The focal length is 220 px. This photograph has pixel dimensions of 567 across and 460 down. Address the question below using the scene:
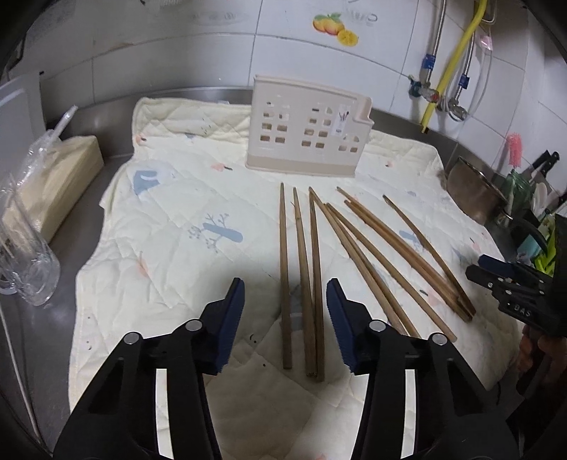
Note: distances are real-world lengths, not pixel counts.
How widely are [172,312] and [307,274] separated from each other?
0.426 feet

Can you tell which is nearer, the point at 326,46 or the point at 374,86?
the point at 326,46

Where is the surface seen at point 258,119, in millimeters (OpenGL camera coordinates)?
(-39, 153, -279)

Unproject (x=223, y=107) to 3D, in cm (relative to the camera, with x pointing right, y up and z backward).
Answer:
(-10.6, 20.9, -32.2)

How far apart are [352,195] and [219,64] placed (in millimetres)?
334

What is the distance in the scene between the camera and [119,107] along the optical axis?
269 mm

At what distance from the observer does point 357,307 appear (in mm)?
91

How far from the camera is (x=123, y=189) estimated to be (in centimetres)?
23.3

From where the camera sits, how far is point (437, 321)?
0.585ft

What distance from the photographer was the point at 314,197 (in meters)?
0.302

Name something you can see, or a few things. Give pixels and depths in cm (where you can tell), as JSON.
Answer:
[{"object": "tissue pack", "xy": [53, 180]}, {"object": "cream quilted mat", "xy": [170, 219], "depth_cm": 22.7}, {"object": "glass mug", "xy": [25, 255]}, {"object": "beige utensil holder", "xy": [308, 134], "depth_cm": 30.0}]

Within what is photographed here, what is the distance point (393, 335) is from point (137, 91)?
49.6 cm

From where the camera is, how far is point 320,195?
1.019 ft

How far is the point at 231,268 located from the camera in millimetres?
200

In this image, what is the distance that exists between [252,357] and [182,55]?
1.495ft

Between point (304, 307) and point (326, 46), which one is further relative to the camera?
point (326, 46)

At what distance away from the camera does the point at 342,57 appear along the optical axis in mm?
327

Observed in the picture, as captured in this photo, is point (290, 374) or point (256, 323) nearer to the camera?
point (290, 374)
